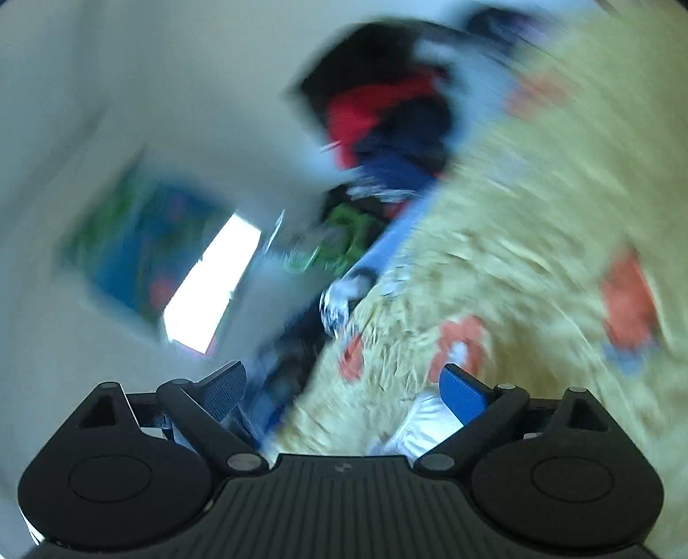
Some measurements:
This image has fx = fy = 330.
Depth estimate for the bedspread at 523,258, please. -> Depth: 0.29 metres.
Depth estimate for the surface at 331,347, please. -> Depth: 0.76 metres.
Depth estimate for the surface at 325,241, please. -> Depth: 2.17 metres.
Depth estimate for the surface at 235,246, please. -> Depth: 2.45 metres.
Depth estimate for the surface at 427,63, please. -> Depth: 1.23 metres.
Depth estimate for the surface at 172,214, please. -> Depth: 2.29 metres.
